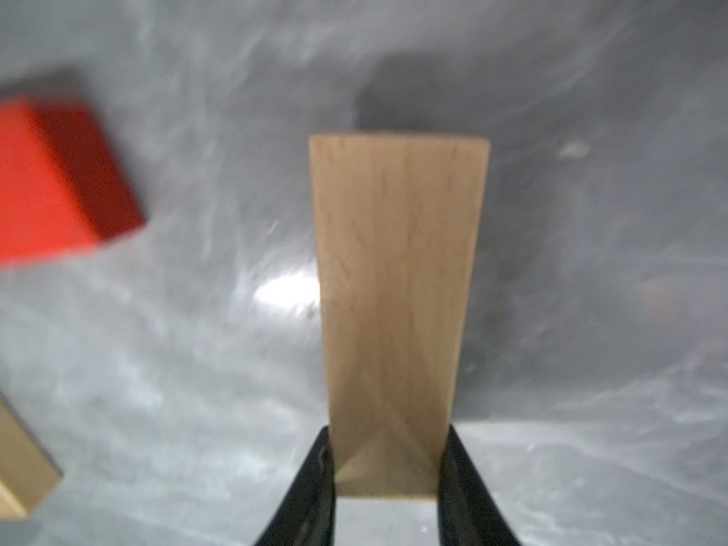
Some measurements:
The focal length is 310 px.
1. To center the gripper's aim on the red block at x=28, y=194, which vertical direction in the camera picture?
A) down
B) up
B) up
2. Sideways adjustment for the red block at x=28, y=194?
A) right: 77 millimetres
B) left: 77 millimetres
B) left: 77 millimetres
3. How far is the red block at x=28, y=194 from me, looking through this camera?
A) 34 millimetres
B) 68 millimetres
B) 68 millimetres
